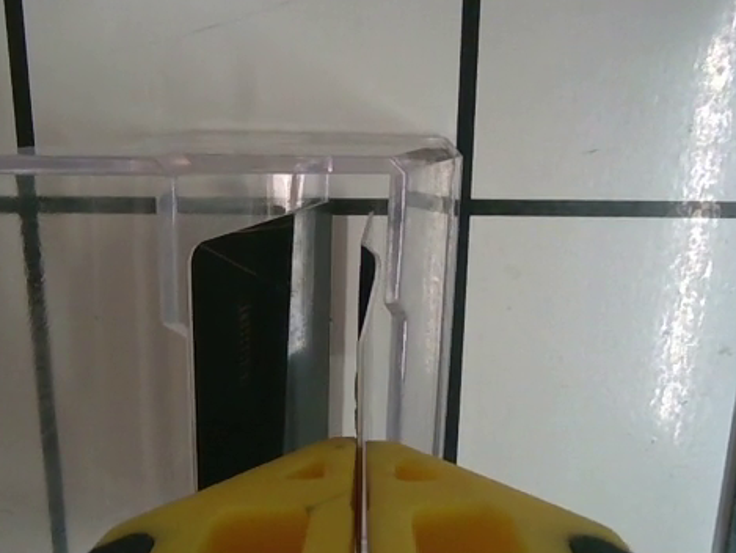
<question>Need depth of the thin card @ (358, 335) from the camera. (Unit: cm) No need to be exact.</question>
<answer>15 centimeters</answer>
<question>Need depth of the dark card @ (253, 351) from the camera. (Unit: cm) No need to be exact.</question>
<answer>11 centimeters</answer>
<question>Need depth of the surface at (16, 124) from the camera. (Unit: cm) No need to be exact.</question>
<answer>14 centimeters</answer>
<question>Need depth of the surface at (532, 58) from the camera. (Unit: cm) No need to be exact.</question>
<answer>14 centimeters</answer>
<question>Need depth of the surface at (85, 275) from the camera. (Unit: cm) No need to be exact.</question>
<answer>14 centimeters</answer>
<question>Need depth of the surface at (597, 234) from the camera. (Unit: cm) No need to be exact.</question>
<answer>15 centimeters</answer>
